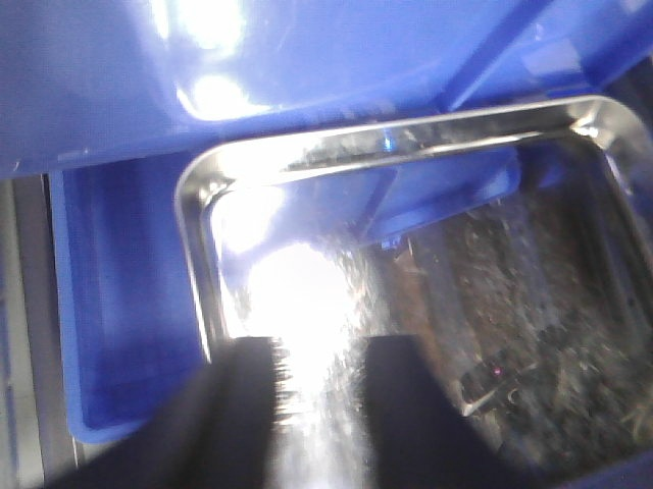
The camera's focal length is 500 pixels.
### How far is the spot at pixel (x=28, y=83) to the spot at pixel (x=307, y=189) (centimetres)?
14.1 centimeters

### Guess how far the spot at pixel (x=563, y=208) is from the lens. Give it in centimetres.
29.3 centimeters

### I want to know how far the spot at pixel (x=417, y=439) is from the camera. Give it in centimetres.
7.3 centimeters

